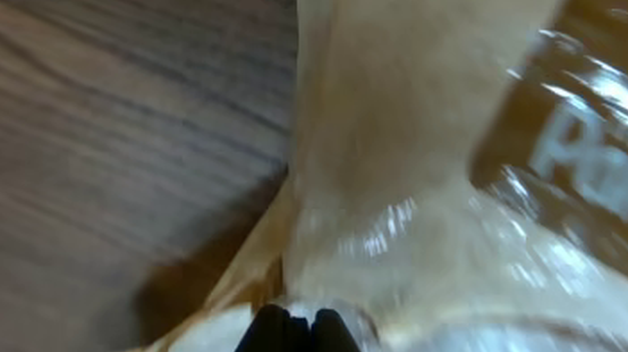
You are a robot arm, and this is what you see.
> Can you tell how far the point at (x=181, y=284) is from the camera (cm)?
17.2cm.
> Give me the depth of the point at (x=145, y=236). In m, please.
0.163m.
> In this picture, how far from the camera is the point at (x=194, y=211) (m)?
0.156m.
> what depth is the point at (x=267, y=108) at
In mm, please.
135mm.
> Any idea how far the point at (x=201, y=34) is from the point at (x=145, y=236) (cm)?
6.4cm.
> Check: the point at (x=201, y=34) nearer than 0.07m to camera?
No.
